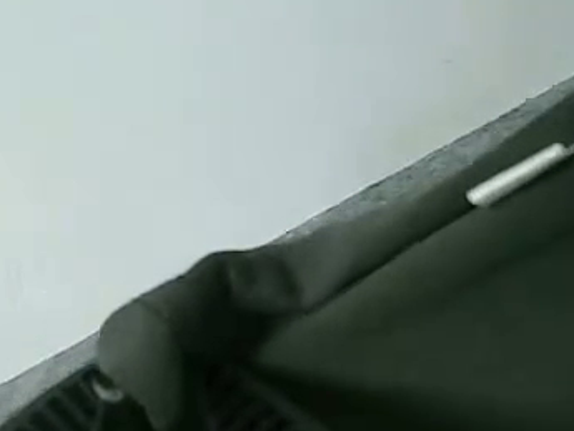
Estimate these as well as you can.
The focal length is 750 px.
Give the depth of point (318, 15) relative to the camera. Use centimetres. 31.9 centimetres
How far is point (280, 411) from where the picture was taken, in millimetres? 109 millimetres
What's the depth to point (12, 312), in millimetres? 367 millimetres
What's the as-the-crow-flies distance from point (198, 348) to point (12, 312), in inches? 10.7 inches
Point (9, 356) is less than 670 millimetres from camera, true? yes
